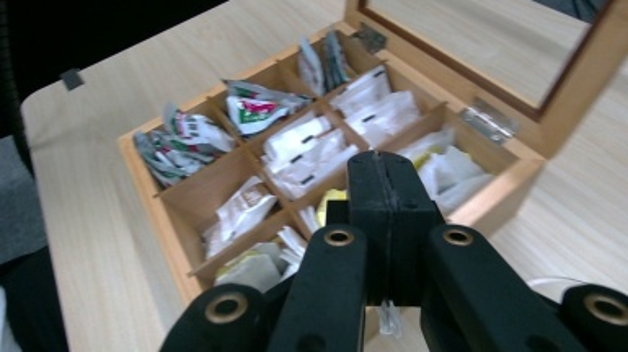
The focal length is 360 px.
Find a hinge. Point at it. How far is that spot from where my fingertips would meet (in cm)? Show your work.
Where the fingertips would meet: pixel (373, 176), depth: about 11.2 cm
Hinge: pixel (498, 127), depth: about 24.8 cm
Ahead = object depth - fingertip depth = 24.8 - 11.2 = 13.6 cm
Right of the fingertips: about 9.8 cm
Down from the fingertips: about -2.6 cm
Distance = sqrt(ahead^2 + right^2 + down^2) = sqrt(13.6^2 + 9.8^2 + (-2.6)^2) = 17.0 cm
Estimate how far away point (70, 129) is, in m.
0.41
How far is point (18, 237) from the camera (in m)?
1.09
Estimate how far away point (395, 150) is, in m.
0.26
